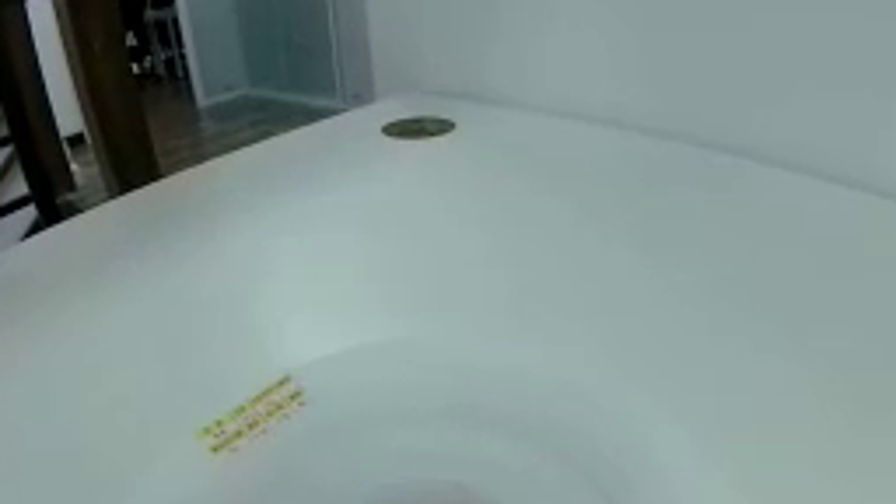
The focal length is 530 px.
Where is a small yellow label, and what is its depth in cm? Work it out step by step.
Position in the image: (253, 414)
Edges: (208, 447), (301, 385)
Apparent span = sqrt((301 - 208)^2 + (447 - 385)^2) = 112 px
Real span ≈ 3.9 cm
Depth = focal length * real span / apparent span = 530 * 3.9 / 112 = 18.5 cm
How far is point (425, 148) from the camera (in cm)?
39.1
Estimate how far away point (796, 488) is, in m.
0.146
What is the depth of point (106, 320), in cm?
22.4
